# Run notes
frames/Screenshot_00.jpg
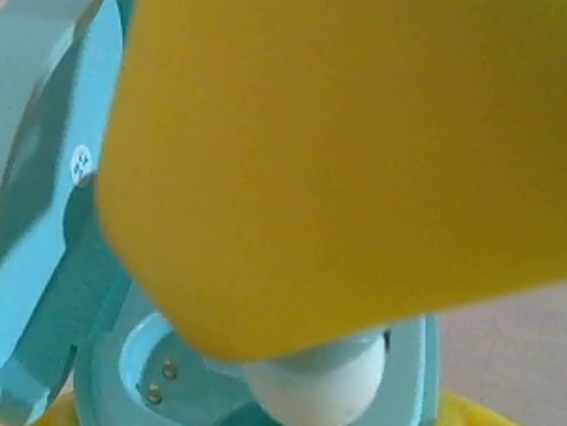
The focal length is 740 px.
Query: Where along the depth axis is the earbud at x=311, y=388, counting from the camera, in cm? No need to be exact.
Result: The earbud at x=311, y=388 sits about 6cm away.
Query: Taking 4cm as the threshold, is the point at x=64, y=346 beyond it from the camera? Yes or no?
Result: yes
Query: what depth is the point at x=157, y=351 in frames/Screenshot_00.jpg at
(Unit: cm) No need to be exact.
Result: Depth: 8cm.
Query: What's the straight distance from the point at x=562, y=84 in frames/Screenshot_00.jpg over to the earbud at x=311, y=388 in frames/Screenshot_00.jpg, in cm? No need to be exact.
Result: approx 4cm
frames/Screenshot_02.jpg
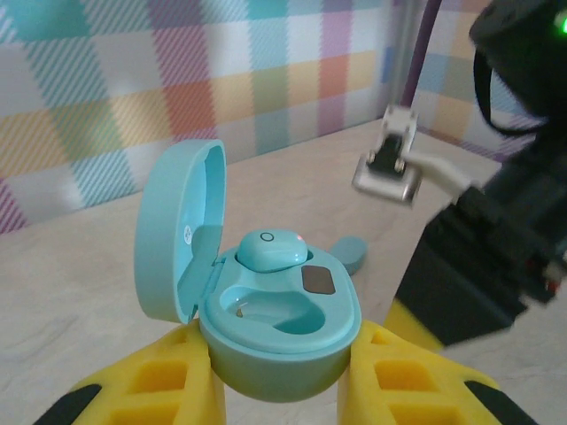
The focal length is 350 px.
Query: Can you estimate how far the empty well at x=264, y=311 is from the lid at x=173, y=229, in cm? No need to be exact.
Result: They're about 4cm apart.
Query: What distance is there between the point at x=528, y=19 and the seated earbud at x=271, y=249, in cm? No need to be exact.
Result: Straight line: 16cm.
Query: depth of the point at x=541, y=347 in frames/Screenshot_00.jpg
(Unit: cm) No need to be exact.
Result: 33cm, roughly.
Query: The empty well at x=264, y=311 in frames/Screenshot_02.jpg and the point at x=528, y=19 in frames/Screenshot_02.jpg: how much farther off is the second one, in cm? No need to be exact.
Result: Approximately 7cm.
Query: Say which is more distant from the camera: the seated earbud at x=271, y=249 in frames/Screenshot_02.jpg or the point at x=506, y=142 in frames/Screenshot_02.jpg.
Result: The point at x=506, y=142 in frames/Screenshot_02.jpg is the more distant one.
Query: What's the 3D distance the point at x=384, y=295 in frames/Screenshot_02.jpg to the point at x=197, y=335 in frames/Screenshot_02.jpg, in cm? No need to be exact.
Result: roughly 38cm
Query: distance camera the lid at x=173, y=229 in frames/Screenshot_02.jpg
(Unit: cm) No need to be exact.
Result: The camera is 6cm from the lid at x=173, y=229 in frames/Screenshot_02.jpg.
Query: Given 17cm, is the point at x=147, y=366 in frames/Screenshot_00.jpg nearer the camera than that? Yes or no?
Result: yes
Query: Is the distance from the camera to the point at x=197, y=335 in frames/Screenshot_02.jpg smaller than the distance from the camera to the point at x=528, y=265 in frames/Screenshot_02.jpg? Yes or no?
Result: yes
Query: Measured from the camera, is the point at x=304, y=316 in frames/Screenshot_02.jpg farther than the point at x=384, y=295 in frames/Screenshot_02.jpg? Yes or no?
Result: no
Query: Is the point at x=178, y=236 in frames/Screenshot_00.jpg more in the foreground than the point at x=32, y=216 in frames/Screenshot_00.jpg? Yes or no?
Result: yes
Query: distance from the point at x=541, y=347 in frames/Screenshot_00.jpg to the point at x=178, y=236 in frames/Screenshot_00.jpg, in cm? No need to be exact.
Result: Around 31cm.
